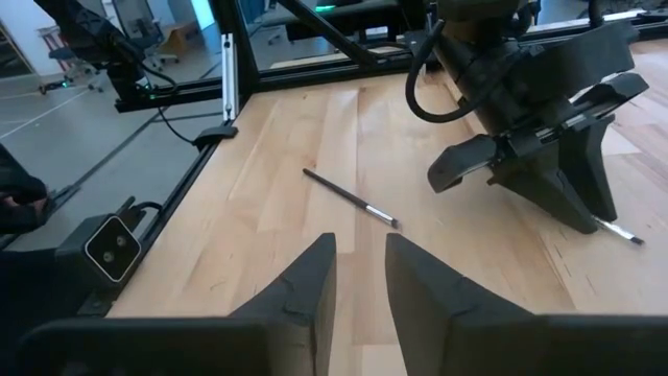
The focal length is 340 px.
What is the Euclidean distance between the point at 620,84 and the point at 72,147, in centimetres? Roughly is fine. The Euclidean distance from the point at 620,84 to the point at 72,147 measures 336cm.
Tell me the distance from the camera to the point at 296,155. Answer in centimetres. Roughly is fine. Seen from the camera, the point at 296,155 lies at a depth of 41cm.
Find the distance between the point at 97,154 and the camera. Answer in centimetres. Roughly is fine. The distance from the camera to the point at 97,154 is 253cm.
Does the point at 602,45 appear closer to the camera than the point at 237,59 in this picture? Yep
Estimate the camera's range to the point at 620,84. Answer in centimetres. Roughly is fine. The z-distance from the camera to the point at 620,84 is 25cm.
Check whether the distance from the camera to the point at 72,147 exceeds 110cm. Yep
